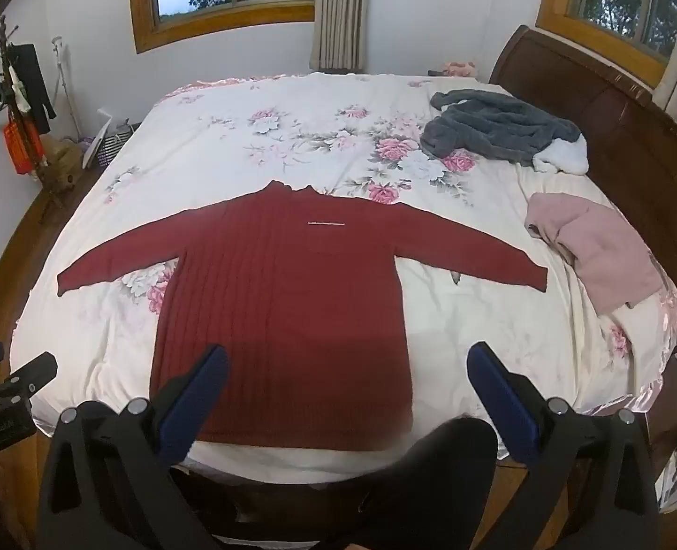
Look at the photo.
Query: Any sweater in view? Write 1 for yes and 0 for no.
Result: 1
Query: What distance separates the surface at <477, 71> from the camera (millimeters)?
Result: 1532 mm
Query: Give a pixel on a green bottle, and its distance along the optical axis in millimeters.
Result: no green bottle in this image
